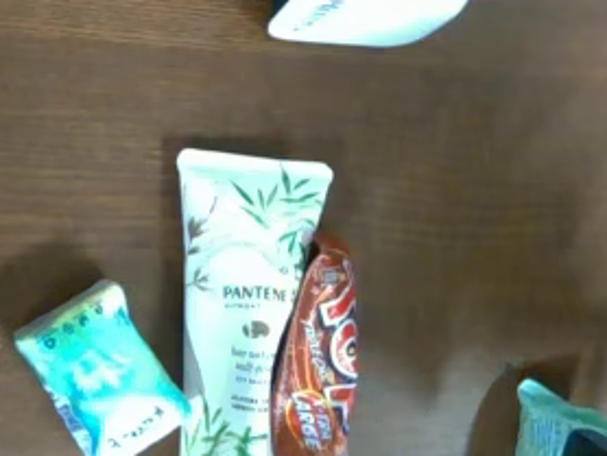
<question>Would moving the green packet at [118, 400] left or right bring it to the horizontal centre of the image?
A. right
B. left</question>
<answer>A. right</answer>
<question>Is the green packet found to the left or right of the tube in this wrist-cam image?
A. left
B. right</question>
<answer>A. left</answer>
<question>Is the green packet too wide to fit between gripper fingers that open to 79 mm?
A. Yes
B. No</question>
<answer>B. No</answer>
